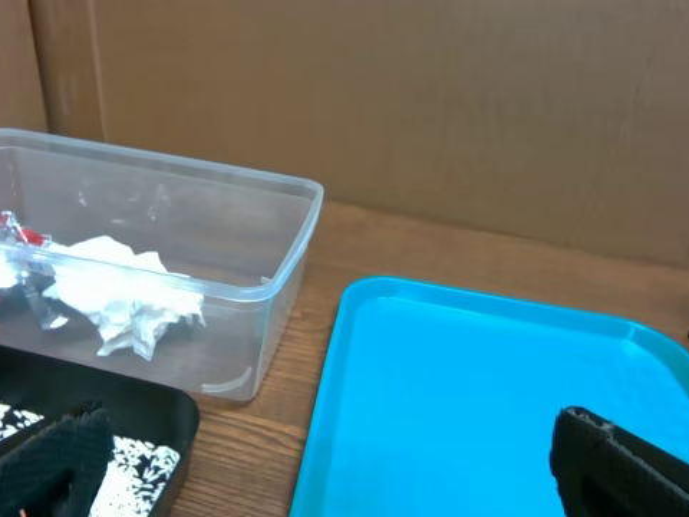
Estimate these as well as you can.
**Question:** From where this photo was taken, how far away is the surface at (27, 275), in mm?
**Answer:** 277

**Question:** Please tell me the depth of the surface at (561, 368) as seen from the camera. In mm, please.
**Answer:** 384

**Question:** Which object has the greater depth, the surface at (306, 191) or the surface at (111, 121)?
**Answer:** surface at (111, 121)

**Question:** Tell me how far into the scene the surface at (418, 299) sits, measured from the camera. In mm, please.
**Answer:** 440

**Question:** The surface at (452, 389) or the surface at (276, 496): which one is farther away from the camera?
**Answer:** surface at (452, 389)

